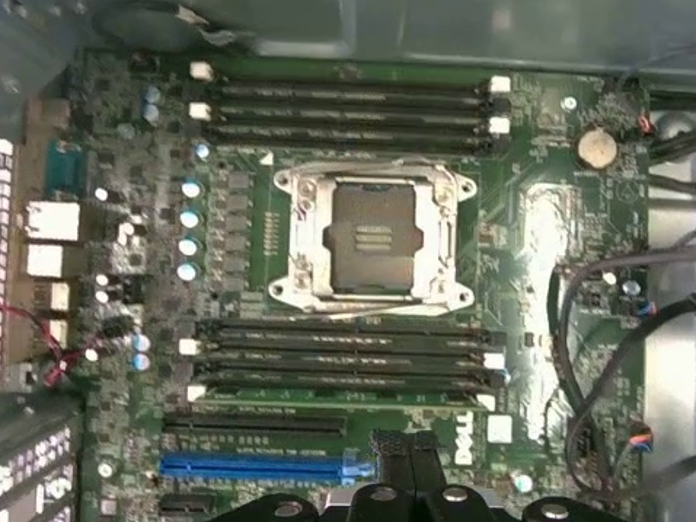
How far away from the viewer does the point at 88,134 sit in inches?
11.74

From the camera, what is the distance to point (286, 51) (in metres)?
0.295

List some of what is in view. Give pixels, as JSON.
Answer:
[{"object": "ram", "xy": [337, 394]}]

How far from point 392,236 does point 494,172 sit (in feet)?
0.206

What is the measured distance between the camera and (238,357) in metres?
0.295

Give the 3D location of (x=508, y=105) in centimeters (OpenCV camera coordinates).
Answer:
(8.0, -7.7, 27.9)

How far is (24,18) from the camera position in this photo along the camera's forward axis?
8.52 inches

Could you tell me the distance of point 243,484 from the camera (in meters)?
0.296

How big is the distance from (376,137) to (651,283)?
0.163m

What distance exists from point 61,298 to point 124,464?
3.53 inches

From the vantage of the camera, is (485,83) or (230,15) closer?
(230,15)

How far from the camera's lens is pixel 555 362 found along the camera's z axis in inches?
11.42

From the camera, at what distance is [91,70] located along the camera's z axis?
0.300 metres

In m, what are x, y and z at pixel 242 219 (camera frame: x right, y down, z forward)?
(-0.053, -0.021, 0.291)

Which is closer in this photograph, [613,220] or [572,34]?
[572,34]

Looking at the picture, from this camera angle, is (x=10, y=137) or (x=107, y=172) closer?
(x=10, y=137)

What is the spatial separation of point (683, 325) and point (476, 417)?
12.7 centimetres

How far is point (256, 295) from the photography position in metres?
0.296
